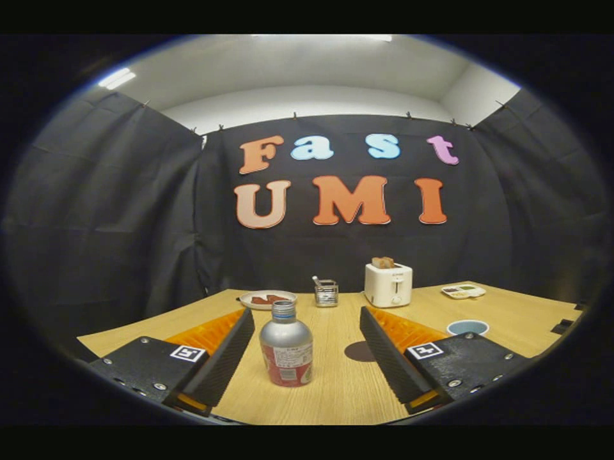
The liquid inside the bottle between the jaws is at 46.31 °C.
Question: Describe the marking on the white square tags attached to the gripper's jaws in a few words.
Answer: Black-and-white fiducial-style pattern

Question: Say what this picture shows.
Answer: A wide-angle view from a gripper shows its two jaws on either side of a metallic bottle on a wooden table, with a toaster and other items behind it and colorful letters on a black curtain.

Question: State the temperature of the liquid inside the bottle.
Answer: The liquid inside the bottle is at 46.31 °C.

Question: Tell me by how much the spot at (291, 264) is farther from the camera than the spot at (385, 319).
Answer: ~88.1cm

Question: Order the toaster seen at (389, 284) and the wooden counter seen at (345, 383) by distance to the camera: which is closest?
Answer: the wooden counter

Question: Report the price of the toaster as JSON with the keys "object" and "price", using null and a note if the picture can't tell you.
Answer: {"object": "toaster", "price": null, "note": "The price can't be determined from the photo."}

